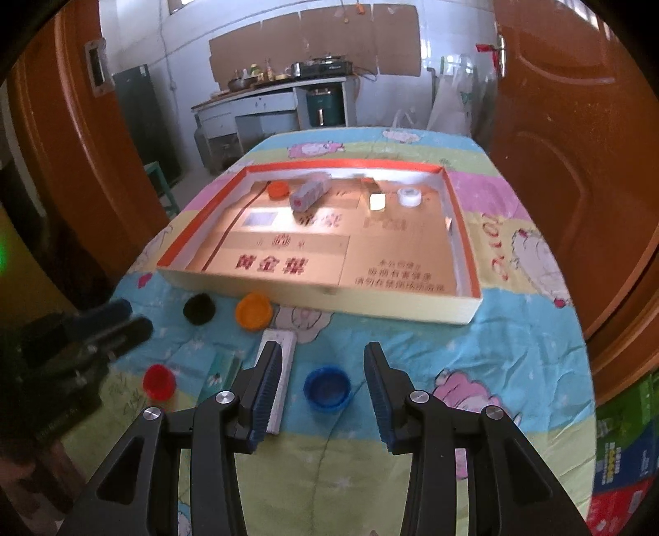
Which edge of the image, right or left, should be trimmed inward to remove the orange cap at pixel column 252, row 309 while keeping the white lid?
Left
If the orange cap at pixel column 252, row 309 and the white lid are sorted by x with reverse=False, which ends up last, the orange cap at pixel column 252, row 309 or the white lid?
The white lid
If this photo were flipped upside down, would the white lid appear above the orange cap at pixel column 252, row 309?
No
